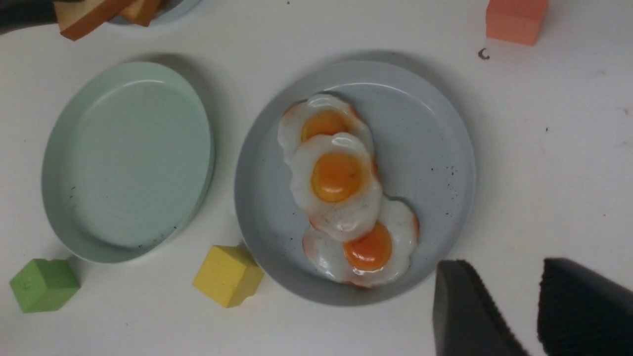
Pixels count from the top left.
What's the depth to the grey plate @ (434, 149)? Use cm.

around 33.1 centimetres

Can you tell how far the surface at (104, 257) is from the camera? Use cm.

around 39.5 centimetres

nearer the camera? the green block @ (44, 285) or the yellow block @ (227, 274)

the yellow block

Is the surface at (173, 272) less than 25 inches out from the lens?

yes

